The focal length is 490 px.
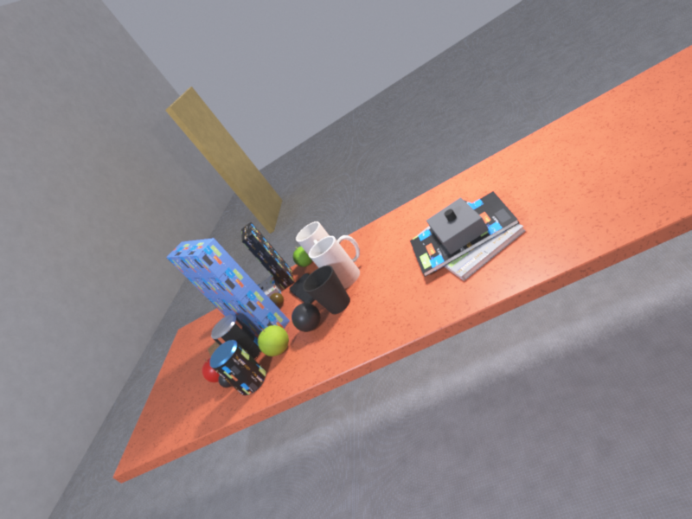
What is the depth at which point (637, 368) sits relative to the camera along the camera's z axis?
1.465 meters

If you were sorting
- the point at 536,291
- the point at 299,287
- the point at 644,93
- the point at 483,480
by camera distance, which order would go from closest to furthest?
the point at 536,291, the point at 644,93, the point at 299,287, the point at 483,480

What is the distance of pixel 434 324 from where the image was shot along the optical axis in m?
0.915

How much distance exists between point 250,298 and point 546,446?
0.974 metres

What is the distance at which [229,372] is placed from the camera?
105.0 cm

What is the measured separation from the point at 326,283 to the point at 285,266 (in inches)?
13.39

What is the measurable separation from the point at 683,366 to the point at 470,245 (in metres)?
0.871

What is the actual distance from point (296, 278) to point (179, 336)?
45.9 cm

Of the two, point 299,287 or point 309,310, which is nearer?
point 309,310

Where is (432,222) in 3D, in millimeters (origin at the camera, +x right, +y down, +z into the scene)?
(187, -80, 1074)

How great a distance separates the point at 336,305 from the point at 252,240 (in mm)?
327

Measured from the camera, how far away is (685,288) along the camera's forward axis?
61.70 inches

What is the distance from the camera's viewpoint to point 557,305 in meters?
1.810

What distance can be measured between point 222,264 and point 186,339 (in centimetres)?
50.2

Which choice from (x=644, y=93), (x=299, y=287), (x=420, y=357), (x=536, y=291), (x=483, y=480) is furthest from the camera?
(x=420, y=357)

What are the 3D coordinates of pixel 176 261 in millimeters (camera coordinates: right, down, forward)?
(-409, 5, 1190)

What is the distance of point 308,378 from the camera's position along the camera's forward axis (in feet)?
3.329

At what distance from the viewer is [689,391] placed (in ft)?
4.380

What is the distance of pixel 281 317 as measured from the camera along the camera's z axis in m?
1.214

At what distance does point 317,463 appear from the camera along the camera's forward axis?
1.913 meters

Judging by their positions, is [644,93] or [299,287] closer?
[644,93]

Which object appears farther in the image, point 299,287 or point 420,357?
point 420,357

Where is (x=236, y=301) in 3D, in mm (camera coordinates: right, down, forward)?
(-257, 99, 1161)
